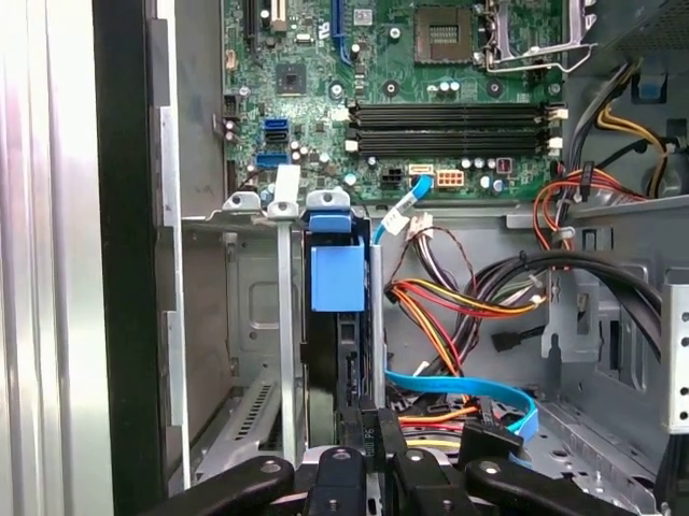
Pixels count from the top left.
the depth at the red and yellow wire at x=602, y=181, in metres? 0.273
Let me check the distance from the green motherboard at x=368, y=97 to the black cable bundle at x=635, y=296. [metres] 0.211
